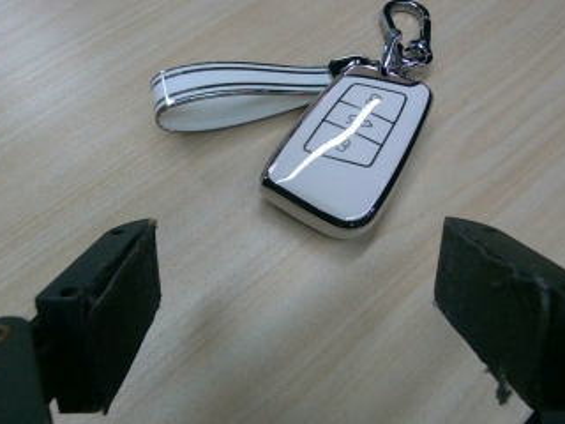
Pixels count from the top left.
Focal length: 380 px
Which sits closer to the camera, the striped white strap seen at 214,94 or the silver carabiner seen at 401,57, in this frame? the striped white strap
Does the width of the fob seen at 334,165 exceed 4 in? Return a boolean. false
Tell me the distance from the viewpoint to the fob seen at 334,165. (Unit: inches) 4.9 in
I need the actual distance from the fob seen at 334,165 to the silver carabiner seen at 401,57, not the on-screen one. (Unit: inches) 2.8 in
